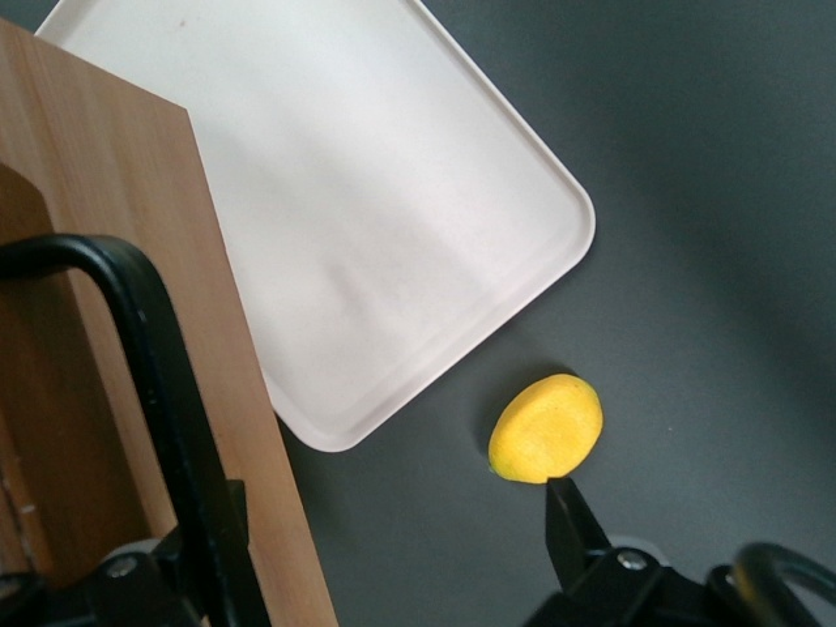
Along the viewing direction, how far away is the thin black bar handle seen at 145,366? Approx. 10.2 cm.
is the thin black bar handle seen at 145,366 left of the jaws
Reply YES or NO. YES.
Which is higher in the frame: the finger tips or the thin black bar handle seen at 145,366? The thin black bar handle seen at 145,366.
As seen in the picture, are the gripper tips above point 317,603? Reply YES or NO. YES.
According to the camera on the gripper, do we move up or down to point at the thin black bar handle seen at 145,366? Up.
